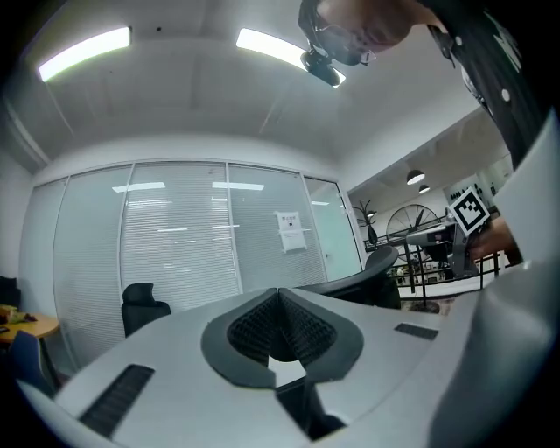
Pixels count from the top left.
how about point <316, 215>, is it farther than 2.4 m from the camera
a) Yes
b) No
b
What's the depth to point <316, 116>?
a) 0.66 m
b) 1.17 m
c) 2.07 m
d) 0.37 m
c
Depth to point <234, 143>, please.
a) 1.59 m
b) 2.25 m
a
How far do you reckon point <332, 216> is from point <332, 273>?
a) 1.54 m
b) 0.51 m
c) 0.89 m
c
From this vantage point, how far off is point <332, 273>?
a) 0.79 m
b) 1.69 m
b
